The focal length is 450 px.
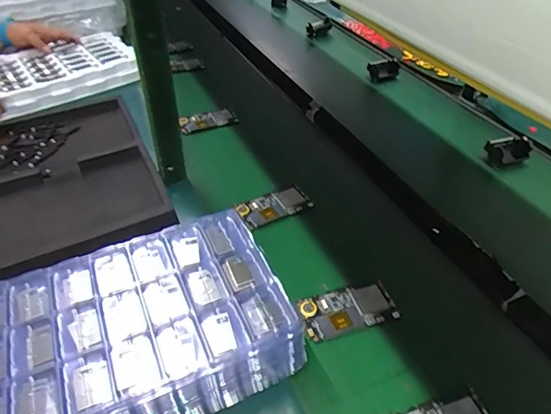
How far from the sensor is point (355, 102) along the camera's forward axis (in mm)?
1070

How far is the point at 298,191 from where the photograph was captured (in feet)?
2.48

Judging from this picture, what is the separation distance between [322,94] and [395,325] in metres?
0.66

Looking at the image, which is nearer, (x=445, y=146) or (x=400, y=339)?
(x=400, y=339)

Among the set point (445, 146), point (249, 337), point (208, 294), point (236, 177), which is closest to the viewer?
point (249, 337)

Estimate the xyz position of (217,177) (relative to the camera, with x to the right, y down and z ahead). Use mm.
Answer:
(-107, -55, 824)

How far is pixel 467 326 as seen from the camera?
1.825 feet

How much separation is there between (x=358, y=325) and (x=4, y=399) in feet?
1.28

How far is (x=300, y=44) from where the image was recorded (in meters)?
1.31

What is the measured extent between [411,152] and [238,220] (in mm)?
567

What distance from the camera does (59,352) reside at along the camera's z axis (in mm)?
460

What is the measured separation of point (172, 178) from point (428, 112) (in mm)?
619

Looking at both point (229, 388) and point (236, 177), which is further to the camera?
point (236, 177)

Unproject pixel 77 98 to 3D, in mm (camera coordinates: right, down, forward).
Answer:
(-469, -258, 1059)

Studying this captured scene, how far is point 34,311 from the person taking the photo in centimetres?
50.0

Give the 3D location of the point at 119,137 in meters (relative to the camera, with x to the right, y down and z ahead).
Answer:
(-0.290, -0.129, 0.831)

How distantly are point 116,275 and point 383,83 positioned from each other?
2.678ft

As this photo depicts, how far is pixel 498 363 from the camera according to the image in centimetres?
55.1

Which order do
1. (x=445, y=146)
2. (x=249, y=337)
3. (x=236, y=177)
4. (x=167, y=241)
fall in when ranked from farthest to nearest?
(x=445, y=146)
(x=236, y=177)
(x=167, y=241)
(x=249, y=337)

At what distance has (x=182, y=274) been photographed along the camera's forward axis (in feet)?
1.75

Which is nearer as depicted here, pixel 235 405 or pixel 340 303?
pixel 235 405

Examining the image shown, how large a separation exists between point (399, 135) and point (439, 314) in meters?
0.54

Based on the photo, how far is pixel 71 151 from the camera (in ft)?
2.80
